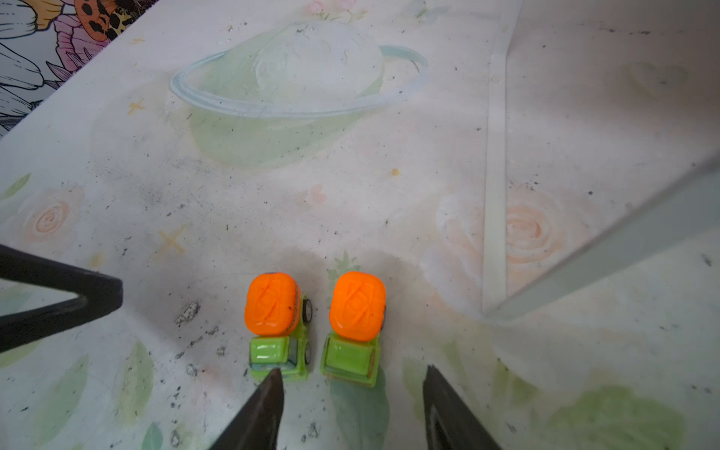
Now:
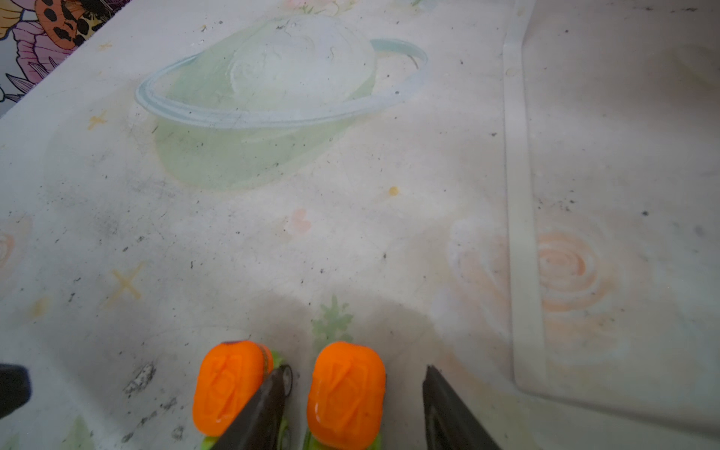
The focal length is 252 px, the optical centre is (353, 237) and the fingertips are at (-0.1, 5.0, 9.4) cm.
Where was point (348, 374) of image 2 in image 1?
[359, 289]
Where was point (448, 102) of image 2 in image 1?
[443, 101]
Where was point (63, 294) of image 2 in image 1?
[117, 249]
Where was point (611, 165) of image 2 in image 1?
[569, 155]
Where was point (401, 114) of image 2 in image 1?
[404, 110]
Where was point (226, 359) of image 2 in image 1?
[269, 282]
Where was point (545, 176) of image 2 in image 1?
[516, 163]
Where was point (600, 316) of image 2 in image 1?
[549, 267]
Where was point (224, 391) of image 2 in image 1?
[268, 302]
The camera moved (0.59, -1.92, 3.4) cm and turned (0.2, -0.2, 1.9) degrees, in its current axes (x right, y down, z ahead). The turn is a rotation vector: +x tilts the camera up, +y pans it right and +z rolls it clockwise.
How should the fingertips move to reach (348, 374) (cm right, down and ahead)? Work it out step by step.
Same point in image 1: (359, 289)
Lens distortion: small
With the camera's turn undone = (359, 289) rotated by (-0.2, 0.2, -1.9) degrees = (362, 290)
Disparity in y = 290 - 374 = -84 px
Pixels from centre = 290 - 237 = 53 px
Depth = (focal length * move down - pixels from centre * move ahead) / disparity = (252 * (-1.92) - 53 * 3.4) / (-84) = (-483.84 - 180.2) / (-84) = -664.04 / (-84) = 7.9 cm
Right of the camera ≈ -0.1 cm
Down from the camera ≈ 4.0 cm
From the fingertips = (right, down, depth) - fingertips = (-0.1, 4.0, 7.9) - (-0.1, 5.0, 9.4) = (0.0, -1.0, -1.5) cm
Between the fingers? maybe
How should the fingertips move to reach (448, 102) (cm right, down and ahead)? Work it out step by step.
Same point in image 1: (443, 101)
Lens distortion: small
With the camera's turn undone = (443, 101) rotated by (-0.2, 0.2, -1.9) degrees = (439, 99)
Disparity in x = 439 - 448 = -9 px, too small to triangulate
Estimated depth ≈ 16.9 cm
Right of the camera ≈ 6.4 cm
Down from the camera ≈ -8.5 cm
From the fingertips = (right, down, depth) - fingertips = (6.4, -8.5, 16.9) - (-0.1, 5.0, 9.4) = (6.5, -13.5, 7.5) cm
Between the fingers? no
